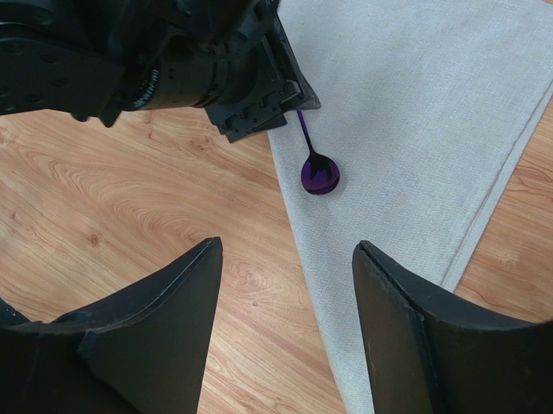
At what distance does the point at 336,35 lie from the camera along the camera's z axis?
0.432 m

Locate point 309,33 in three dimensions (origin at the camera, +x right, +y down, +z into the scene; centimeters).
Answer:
(3.9, -20.9, 44.2)

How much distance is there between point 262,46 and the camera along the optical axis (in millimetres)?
276

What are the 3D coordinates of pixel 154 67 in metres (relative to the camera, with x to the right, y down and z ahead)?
(-0.066, -0.075, 0.201)

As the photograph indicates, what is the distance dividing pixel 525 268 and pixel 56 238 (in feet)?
1.668

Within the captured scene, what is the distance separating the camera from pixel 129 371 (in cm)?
6.7

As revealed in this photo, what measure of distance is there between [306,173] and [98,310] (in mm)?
314

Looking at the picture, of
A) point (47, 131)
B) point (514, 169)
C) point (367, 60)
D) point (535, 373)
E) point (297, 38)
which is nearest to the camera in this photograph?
point (535, 373)

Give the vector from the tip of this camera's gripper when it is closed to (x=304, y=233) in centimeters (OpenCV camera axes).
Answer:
(2.5, 1.1, 23.1)

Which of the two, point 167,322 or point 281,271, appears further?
point 281,271

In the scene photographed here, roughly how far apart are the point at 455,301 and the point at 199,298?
72mm

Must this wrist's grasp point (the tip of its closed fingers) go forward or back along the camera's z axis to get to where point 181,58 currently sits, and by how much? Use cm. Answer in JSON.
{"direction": "forward", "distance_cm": 6.2}

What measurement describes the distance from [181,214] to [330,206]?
0.168m

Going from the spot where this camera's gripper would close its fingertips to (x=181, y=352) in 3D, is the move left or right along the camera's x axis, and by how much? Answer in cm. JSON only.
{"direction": "left", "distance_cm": 2.8}

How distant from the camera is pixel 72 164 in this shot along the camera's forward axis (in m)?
0.481

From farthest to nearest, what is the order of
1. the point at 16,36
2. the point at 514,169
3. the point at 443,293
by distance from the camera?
the point at 514,169, the point at 16,36, the point at 443,293

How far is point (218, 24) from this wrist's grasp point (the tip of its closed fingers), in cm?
12.5

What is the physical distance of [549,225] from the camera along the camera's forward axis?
0.326m

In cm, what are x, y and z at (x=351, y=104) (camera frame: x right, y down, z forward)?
(8.2, -11.2, 40.5)

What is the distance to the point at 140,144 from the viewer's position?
46.3 centimetres

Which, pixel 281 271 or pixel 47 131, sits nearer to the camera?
pixel 281 271

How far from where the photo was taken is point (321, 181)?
1.226 feet

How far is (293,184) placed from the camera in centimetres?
39.7

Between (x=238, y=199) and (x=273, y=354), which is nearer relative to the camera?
(x=273, y=354)

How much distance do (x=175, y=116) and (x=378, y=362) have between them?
0.416 metres

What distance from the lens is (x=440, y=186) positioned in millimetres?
358

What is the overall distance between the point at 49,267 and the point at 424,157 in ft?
1.462
